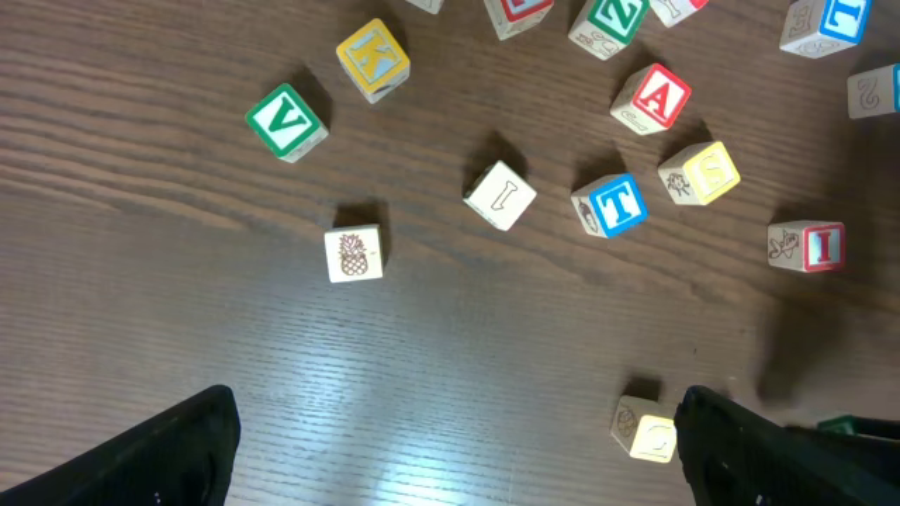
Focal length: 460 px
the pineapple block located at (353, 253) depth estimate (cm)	26.1
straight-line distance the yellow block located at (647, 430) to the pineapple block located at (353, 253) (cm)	22.0
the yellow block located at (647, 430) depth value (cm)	29.6
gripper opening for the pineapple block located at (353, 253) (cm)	3.1
